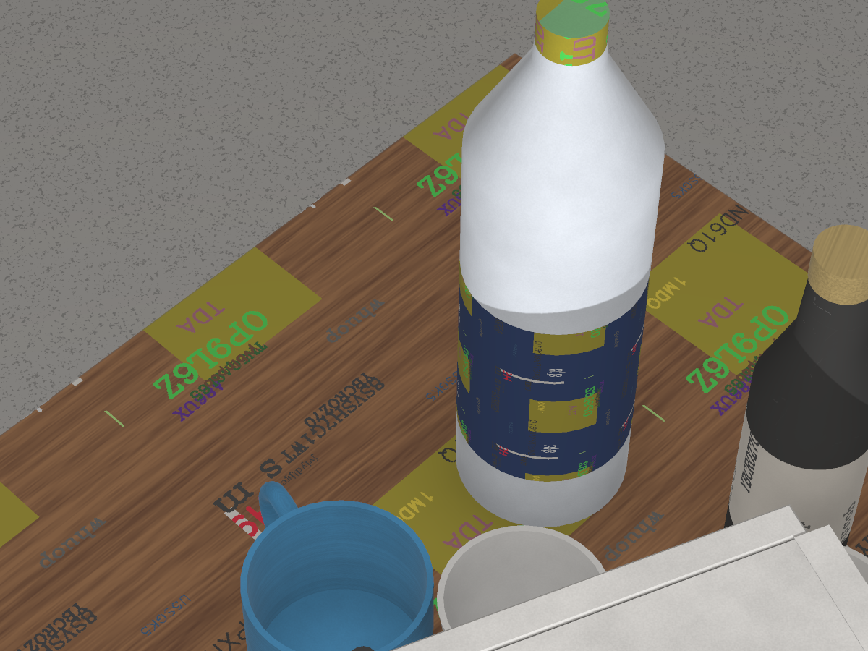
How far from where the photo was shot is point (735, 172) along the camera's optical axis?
216.1 centimetres

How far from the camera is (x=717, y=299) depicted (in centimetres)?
123.9

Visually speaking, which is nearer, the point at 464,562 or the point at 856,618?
the point at 856,618

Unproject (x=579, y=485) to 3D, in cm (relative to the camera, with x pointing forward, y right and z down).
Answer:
(112.3, 7.1, 7.9)

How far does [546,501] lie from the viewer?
44.41 inches

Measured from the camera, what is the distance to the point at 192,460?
1.170 meters

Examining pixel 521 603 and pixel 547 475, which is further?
pixel 547 475

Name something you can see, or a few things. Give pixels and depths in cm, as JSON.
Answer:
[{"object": "mug", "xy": [334, 578], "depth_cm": 111.0}]

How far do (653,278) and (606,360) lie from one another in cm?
20.5

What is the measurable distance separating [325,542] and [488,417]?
9.8 cm

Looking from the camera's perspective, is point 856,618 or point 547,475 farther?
point 547,475

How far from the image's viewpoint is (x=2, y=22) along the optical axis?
228.3cm

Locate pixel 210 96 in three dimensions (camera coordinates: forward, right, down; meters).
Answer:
(2.220, -0.217, -0.222)

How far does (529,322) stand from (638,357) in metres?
0.086

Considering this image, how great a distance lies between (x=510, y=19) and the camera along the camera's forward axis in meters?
2.289

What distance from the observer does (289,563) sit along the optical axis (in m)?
1.085

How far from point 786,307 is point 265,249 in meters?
0.287

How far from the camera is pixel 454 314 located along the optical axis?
123.2cm
